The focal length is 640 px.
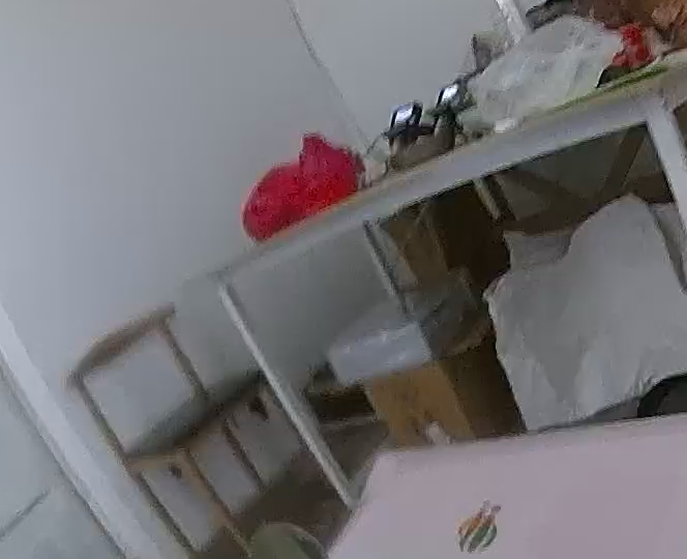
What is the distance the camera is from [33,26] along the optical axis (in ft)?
6.181

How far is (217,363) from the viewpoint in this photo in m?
2.082

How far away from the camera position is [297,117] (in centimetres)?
260.2

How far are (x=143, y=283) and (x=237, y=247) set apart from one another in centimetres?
38.9

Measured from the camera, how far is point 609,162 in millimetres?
1859

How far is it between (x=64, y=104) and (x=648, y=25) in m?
1.735

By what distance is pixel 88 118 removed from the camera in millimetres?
1981

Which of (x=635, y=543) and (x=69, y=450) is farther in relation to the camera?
(x=69, y=450)

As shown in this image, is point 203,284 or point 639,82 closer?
point 639,82

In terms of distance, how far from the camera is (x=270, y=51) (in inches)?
101.46

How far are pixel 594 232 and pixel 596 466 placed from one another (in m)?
1.122

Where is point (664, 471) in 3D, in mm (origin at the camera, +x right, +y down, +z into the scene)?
(215, 125, 376)

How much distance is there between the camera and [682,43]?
1.366m

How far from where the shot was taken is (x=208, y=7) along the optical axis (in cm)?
240.5

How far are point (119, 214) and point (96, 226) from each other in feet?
0.289

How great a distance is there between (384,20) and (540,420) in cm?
173.8

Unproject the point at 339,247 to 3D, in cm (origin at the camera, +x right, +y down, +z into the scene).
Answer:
(-1.6, -12.2, 247.0)

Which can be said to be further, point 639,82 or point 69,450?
point 69,450

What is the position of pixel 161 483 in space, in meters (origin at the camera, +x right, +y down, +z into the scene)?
(-0.574, 0.584, 1.827)

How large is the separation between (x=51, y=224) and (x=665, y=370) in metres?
1.779

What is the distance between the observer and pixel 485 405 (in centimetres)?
150.5

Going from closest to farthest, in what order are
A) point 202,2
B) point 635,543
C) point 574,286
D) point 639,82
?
point 635,543 → point 639,82 → point 574,286 → point 202,2

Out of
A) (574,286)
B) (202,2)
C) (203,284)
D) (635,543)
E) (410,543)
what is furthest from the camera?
(202,2)
